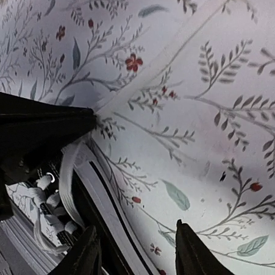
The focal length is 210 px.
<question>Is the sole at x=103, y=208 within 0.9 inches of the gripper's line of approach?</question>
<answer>no</answer>
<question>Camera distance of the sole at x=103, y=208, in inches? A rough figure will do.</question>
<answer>around 6 inches</answer>
